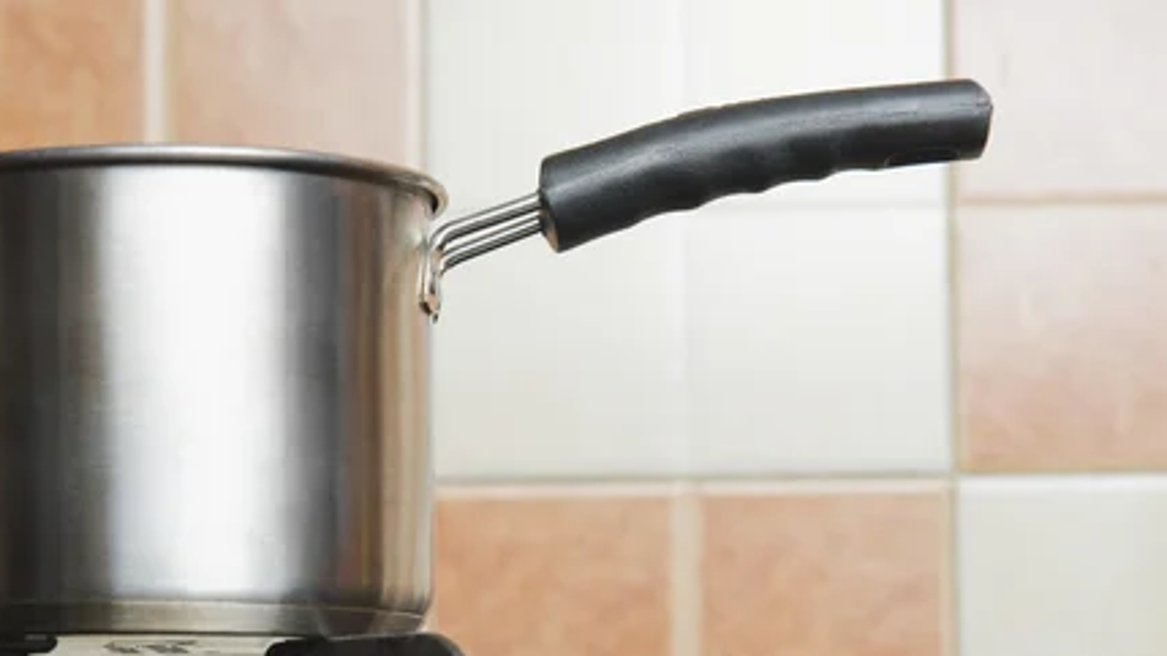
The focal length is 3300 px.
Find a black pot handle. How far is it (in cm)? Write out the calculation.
Pixel: (757, 151)
Opposite edges: (539, 200), (986, 102)
Apparent size = √((986 - 539)² + (200 - 102)²) = 458 px
True size ≈ 13.4 cm
Depth = focal length · true size / apparent size = 3300 · 13.4 / 458 = 96.6 cm
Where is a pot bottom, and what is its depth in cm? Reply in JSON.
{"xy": [137, 621], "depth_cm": 87.2}
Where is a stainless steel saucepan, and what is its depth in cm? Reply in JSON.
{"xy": [229, 360], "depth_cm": 87.9}
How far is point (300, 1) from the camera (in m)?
1.331
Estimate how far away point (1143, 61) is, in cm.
133.0
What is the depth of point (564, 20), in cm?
133.0
